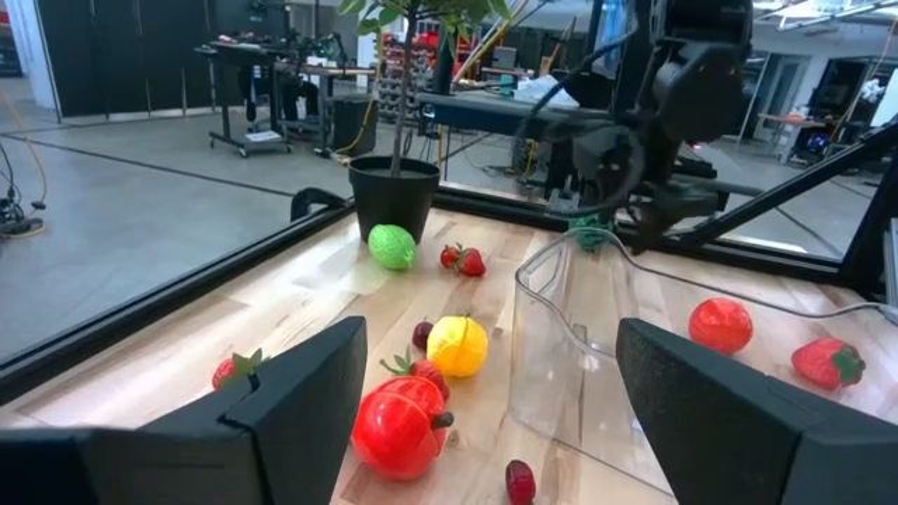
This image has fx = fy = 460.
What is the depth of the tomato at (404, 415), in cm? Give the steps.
True span ≈ 5.9 cm
Endpoints: (383, 476), (418, 377)
Span in the image = √((418 - 383)² + (476 - 377)²) = 105 px
Distance = focal length · true span / span in the image = 460 · 5.9 / 105 = 25.8 cm
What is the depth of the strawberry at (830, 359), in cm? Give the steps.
True span ≈ 4.7 cm
Endpoints: (817, 385), (840, 340)
Span in the image = √((840 - 817)² + (385 - 340)²) = 51 px
Distance = focal length · true span / span in the image = 460 · 4.7 / 51 = 42.4 cm
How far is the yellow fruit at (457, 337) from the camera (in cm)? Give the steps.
True span ≈ 4.8 cm
Endpoints: (457, 316), (457, 376)
Span in the image = 376 - 316 = 60 px
Distance = focal length · true span / span in the image = 460 · 4.8 / 60 = 36.8 cm
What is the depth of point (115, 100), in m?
4.343
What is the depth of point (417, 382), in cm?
28.4
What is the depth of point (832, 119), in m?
4.320
